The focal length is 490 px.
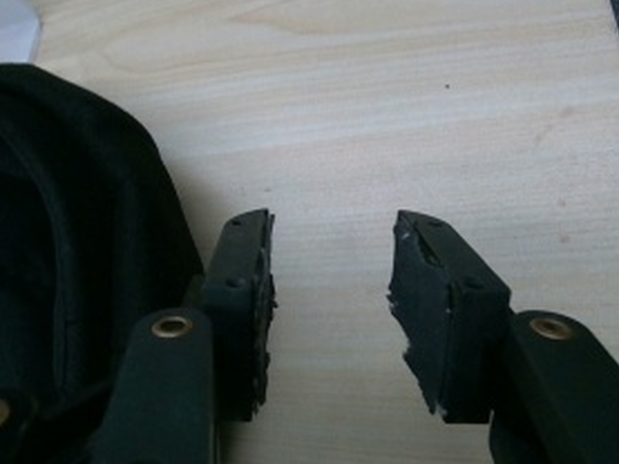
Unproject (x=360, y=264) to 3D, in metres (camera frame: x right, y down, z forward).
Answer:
(0.017, 0.011, 0.163)

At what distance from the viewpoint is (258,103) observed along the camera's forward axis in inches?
7.73

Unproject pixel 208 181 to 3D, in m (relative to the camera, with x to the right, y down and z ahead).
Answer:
(-0.040, -0.020, 0.191)

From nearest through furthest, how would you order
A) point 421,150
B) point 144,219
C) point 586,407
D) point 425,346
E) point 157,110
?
point 586,407, point 425,346, point 144,219, point 421,150, point 157,110

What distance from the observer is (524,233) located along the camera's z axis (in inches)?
6.00

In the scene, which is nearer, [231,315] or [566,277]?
[231,315]

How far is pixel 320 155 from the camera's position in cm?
18.1

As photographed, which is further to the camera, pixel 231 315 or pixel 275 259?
pixel 275 259

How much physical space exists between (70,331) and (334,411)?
81mm

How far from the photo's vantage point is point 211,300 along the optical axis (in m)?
0.074

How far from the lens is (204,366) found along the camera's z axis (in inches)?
2.42

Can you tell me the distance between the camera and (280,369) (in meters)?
0.159

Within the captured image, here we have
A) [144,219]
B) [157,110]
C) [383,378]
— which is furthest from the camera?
[157,110]

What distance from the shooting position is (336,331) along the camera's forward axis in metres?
0.158

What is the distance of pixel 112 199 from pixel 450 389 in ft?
0.328

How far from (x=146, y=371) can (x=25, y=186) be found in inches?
4.01

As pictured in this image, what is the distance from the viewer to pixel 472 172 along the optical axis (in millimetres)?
163

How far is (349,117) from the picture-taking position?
182 millimetres

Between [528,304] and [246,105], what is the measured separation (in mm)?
127

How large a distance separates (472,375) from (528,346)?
1.3 cm

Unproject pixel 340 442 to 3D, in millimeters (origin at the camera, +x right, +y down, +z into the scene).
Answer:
(9, 63, 147)

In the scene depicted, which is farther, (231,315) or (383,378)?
(383,378)

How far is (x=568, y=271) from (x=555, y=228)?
0.013 meters
